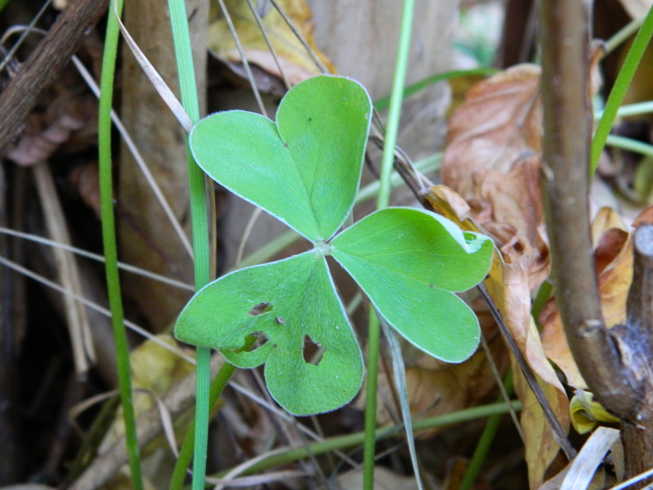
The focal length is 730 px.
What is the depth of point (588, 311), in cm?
6.6
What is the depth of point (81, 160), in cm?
12.9
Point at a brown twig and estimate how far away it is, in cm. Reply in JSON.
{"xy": [530, 378], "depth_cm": 8.3}
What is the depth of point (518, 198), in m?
0.112
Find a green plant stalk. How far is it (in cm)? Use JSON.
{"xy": [377, 433], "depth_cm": 10.6}
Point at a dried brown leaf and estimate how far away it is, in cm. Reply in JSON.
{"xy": [501, 164], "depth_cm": 12.2}
